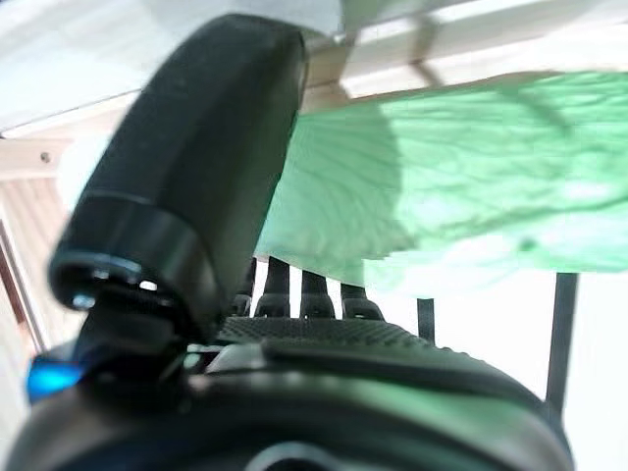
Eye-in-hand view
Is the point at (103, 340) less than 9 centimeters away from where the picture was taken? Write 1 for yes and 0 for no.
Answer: 1
